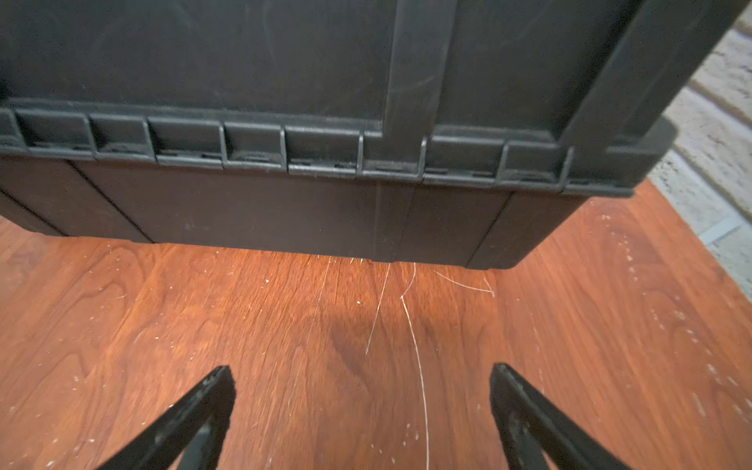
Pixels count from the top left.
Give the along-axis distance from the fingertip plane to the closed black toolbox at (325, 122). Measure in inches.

1.8 in

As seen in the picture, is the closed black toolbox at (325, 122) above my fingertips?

Yes

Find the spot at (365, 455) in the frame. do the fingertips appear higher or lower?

Higher

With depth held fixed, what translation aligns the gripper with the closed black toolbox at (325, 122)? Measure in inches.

Left: 0.6 in / up: 3.0 in

